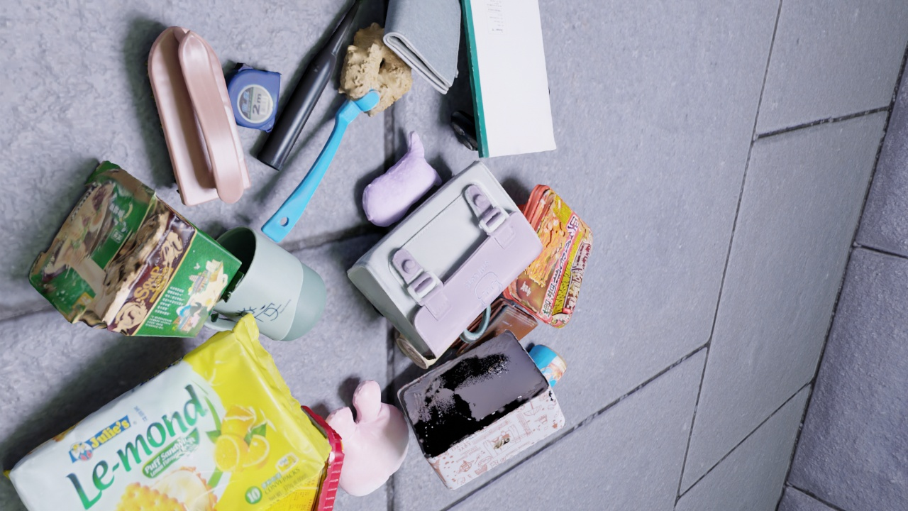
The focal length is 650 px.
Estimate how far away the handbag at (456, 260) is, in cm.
76.2
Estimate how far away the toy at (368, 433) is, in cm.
82.2
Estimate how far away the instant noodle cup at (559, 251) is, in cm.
92.1
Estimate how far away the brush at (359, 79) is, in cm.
65.8
